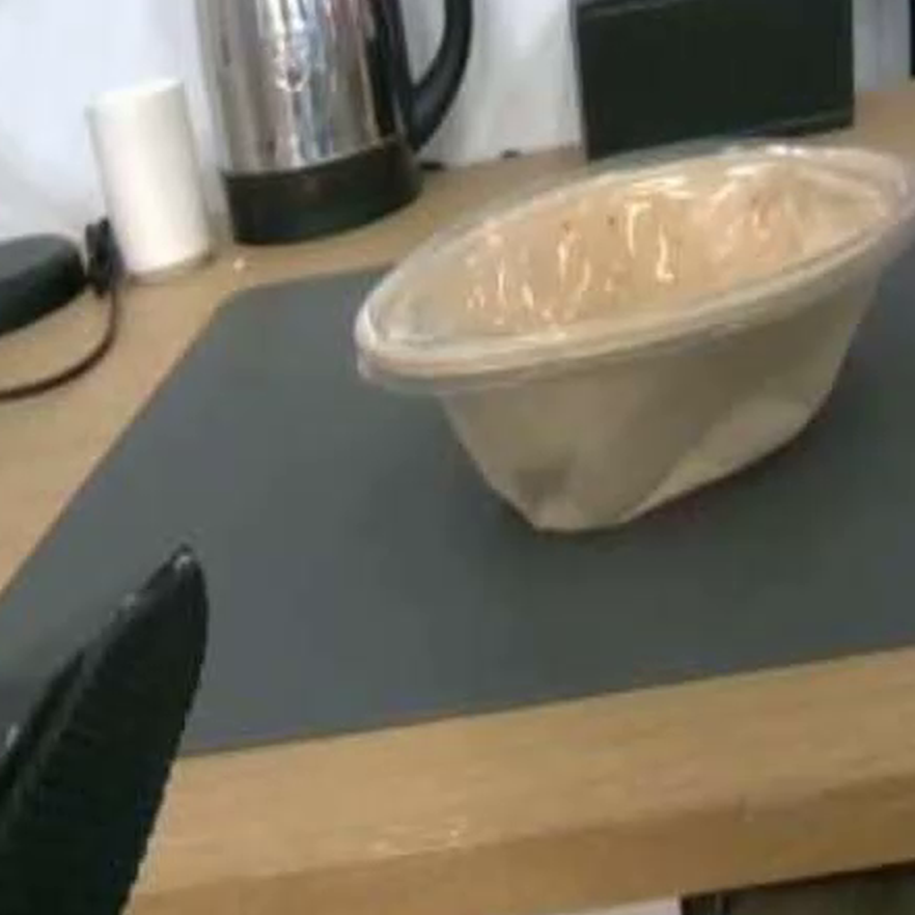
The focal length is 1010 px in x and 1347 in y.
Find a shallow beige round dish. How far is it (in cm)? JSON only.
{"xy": [619, 333], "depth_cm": 27.9}
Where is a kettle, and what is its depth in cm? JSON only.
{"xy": [322, 115], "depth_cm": 71.2}
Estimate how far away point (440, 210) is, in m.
0.75
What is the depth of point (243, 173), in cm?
72.8
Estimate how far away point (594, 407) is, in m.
0.30
